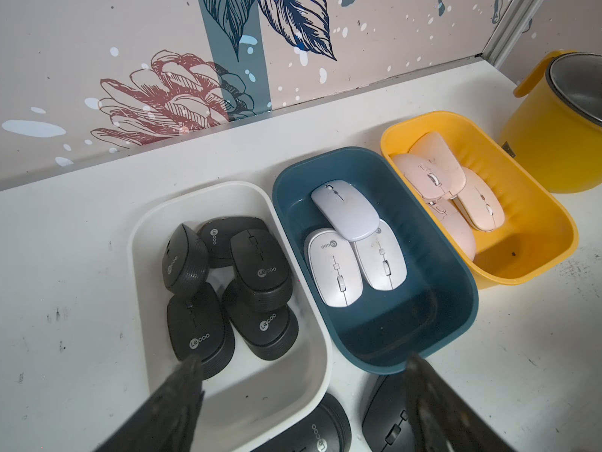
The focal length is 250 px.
Is the yellow box @ (536, 242) past the 8 inches mark from the gripper's fingertips when measured in a straight line? True or false?
True
quick one: does the blue box @ (450, 312) move right or left to get to the white box @ (266, 387)?
left
Please state whether the white box @ (266, 387) is down or up from the blue box @ (450, 312) in the image frame.
down
